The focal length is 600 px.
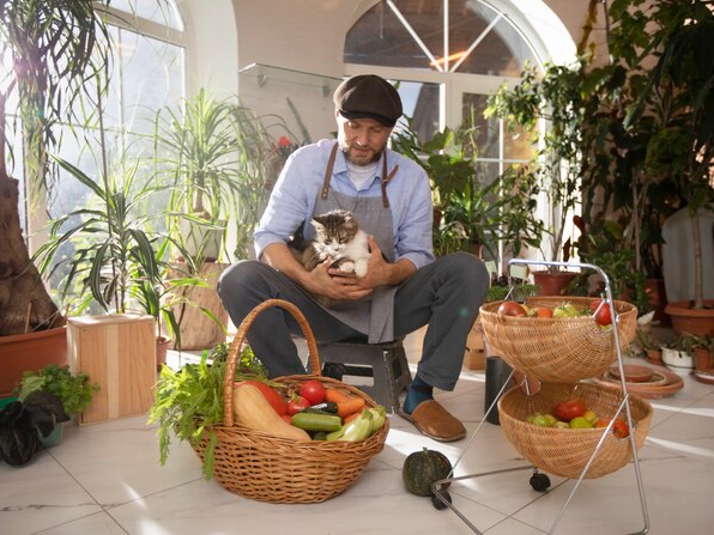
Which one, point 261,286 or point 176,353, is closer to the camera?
point 261,286

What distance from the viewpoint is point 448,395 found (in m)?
2.38

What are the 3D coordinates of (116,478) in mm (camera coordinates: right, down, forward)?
(-638, 560, 1608)

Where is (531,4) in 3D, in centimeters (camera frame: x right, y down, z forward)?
(128, -193, 441)

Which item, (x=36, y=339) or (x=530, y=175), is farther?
(x=530, y=175)

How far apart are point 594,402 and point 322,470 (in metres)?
0.70

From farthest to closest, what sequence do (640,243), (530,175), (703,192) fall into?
(530,175) > (640,243) > (703,192)

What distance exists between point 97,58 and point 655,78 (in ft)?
7.06

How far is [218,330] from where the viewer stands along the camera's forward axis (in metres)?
3.17

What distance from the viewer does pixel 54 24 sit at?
2.07 m

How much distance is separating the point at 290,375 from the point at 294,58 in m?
2.32

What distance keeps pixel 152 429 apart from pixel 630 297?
2.66 meters

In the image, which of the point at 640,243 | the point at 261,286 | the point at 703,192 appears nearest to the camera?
the point at 261,286

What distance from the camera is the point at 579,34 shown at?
4449 mm

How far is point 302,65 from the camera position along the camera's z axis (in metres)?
3.65

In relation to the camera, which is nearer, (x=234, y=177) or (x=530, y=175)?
(x=234, y=177)

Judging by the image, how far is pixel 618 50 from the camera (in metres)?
3.27

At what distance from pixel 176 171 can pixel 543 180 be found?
2.67m

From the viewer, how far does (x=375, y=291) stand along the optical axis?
2.07m

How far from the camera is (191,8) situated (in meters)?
3.58

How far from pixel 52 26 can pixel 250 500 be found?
5.49ft

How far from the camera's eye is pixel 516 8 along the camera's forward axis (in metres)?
4.58

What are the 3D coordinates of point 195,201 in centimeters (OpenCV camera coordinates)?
(-84, -34, 316)
